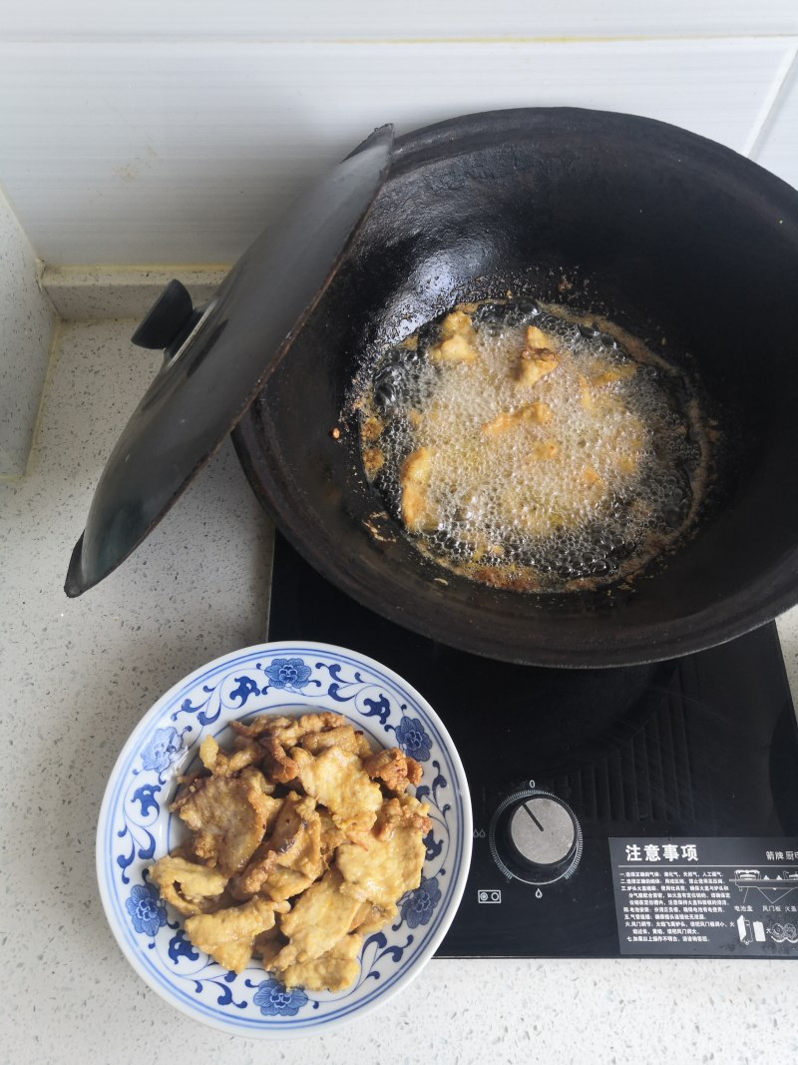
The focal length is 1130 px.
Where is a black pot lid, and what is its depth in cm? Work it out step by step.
Position in the image: (220, 359)
Endpoints: (64, 589), (383, 126)
Size in pixels = √((383 - 64)² + (589 - 126)²) = 562 px
Actual size ≈ 27.3 cm
Depth = focal length × actual size / size in pixels = 1130 × 27.3 / 562 = 54.9 cm
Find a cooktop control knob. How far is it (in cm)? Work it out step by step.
Position in the image: (536, 837)
Endpoints: (507, 798), (565, 877)
Size in pixels = √((565 - 507)² + (877 - 798)²) = 98 px
Actual size ≈ 5.5 cm
Depth = focal length × actual size / size in pixels = 1130 × 5.5 / 98 = 63.4 cm
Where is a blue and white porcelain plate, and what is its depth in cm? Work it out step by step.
Position in the image: (161, 832)
Endpoints: (193, 1015), (355, 654)
Size in pixels = √((355 - 193)² + (1015 - 654)²) = 396 px
Actual size ≈ 21.2 cm
Depth = focal length × actual size / size in pixels = 1130 × 21.2 / 396 = 60.5 cm
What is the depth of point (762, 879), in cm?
62.7
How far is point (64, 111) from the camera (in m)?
0.677
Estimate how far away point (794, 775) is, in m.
0.656
